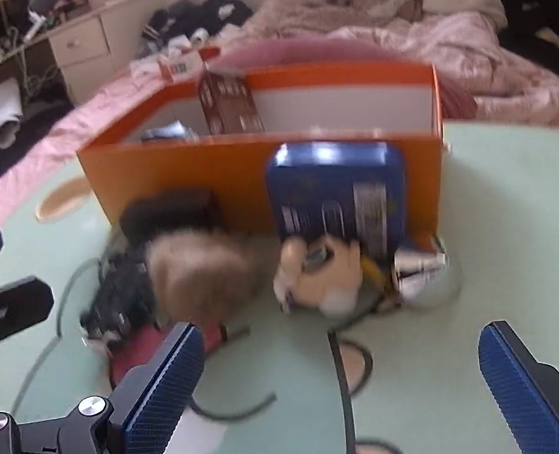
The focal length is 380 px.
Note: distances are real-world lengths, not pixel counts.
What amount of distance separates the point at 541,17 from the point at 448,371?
1214mm

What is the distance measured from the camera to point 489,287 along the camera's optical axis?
169mm

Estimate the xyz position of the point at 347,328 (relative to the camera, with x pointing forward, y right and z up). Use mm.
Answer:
(173, 31, -48)

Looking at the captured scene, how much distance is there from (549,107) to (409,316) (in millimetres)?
546

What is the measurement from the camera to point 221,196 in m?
0.222

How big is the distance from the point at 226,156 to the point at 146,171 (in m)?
0.062

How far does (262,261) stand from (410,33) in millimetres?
748

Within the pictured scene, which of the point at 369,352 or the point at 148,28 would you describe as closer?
the point at 369,352

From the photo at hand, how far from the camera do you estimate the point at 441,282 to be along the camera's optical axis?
167mm

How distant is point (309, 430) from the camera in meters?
0.137

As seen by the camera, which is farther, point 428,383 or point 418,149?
point 418,149

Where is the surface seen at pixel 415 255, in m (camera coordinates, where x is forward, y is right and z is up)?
(0.171, 0.063, -0.013)

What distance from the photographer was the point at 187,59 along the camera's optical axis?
1144 millimetres

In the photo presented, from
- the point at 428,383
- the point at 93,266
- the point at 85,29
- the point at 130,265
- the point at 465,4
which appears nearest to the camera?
the point at 428,383

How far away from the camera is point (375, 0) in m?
1.058

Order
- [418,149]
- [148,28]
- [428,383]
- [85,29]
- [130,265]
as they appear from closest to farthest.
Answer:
[428,383], [418,149], [130,265], [85,29], [148,28]

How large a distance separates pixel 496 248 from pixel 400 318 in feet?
0.235

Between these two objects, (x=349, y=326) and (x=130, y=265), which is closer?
(x=349, y=326)

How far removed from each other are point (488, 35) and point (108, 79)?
1.369m

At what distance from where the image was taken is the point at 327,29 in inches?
39.14

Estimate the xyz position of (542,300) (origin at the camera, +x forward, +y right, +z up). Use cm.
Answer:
(15.3, 12.7, -3.7)

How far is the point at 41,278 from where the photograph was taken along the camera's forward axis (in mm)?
256

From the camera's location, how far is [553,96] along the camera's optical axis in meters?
0.502
